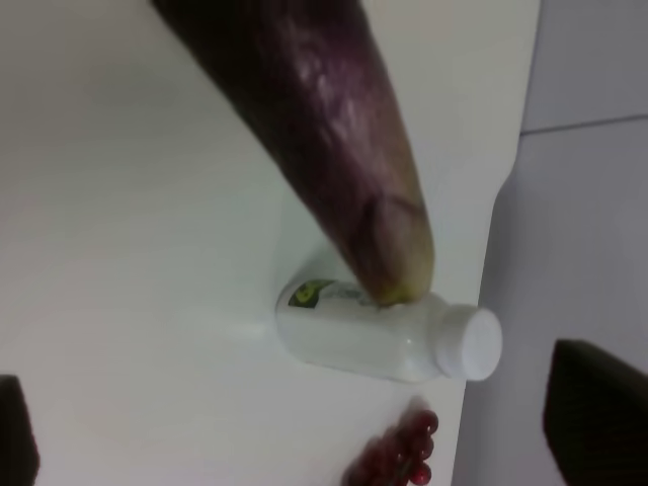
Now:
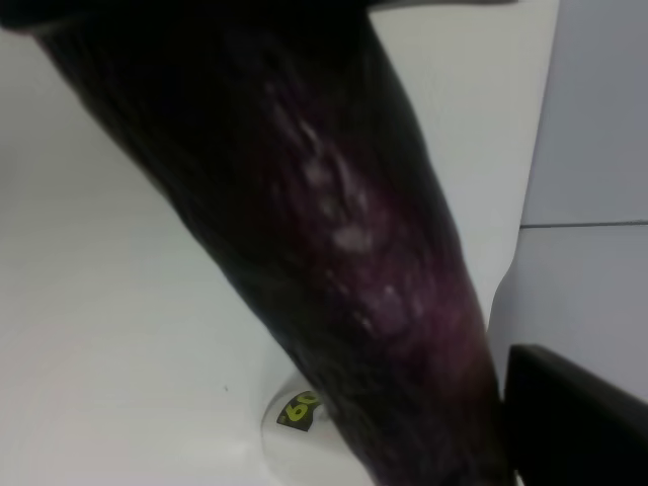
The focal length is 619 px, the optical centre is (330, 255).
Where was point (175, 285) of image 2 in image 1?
[147, 200]
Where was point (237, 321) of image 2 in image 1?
[208, 233]
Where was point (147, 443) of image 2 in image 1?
[137, 340]
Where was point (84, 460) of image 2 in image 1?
[82, 353]
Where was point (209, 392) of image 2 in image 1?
[189, 295]
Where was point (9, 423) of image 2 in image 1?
[12, 321]
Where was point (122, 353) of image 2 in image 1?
[105, 261]
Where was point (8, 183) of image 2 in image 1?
out of view
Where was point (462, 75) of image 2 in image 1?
out of view
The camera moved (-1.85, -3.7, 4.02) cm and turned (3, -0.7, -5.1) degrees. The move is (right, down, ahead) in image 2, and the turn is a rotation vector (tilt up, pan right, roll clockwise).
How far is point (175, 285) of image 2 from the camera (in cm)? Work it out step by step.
Match in image 1: (147, 200)
Lens distortion: small
Without the rotation = (147, 200) rotated by (-3, 0.7, 5.1) degrees = (160, 217)
Parallax in y = 217 − 285 = -68 px
Pixels from centre = 217 − 255 = -38 px
Depth = (focal length × move down − pixels from centre × move ahead) / parallax = (619 × (-3.7) − (-38) × 4.02) / (-68) = (-2290.3 − (-152.76)) / (-68) = -2137.54 / (-68) = 31.4 cm
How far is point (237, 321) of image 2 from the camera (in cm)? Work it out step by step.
Match in image 1: (208, 233)
Lens distortion: small
Without the rotation = (208, 233) rotated by (-3, 0.7, 5.1) degrees = (217, 255)
Parallax in y = 255 − 321 = -66 px
Pixels from centre = 255 − 255 = 0 px
Depth = (focal length × move down − pixels from centre × move ahead) / parallax = (619 × (-3.7) − 0 × 4.02) / (-66) = (-2290.3 − 0) / (-66) = -2290.3 / (-66) = 34.7 cm
